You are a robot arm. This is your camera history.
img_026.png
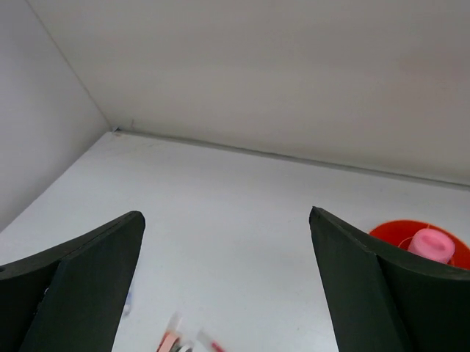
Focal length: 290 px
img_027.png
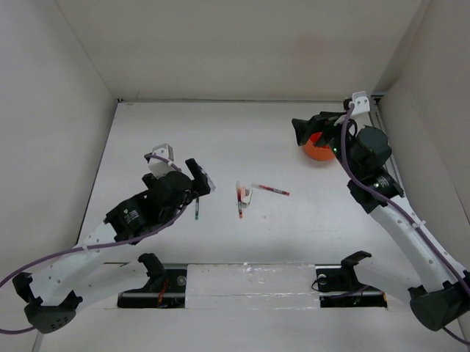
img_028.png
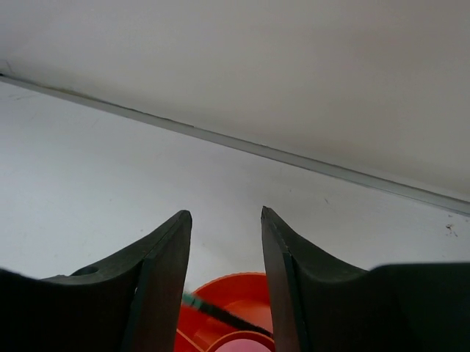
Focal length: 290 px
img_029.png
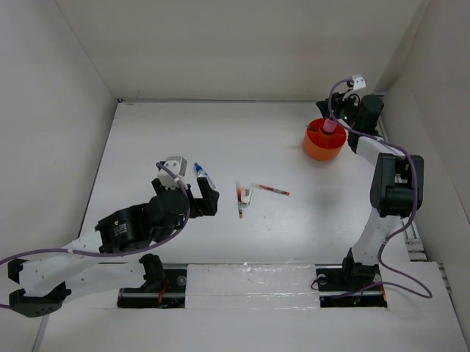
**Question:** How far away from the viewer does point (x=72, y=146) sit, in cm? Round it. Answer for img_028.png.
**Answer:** 48 centimetres.

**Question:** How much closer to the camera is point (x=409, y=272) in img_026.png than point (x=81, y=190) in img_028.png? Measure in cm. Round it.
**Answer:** 36 centimetres.

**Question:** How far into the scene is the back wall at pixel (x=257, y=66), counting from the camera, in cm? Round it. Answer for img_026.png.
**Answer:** 56 centimetres.

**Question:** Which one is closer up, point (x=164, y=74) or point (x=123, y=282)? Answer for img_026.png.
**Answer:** Point (x=123, y=282).

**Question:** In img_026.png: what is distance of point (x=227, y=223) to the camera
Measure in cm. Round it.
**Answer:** 59 centimetres.

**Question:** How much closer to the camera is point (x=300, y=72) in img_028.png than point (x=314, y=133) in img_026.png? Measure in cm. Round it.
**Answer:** 33 centimetres.

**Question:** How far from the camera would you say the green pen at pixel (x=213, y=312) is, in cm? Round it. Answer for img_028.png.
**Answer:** 22 centimetres.

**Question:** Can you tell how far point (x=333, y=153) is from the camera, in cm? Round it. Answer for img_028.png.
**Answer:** 38 centimetres.

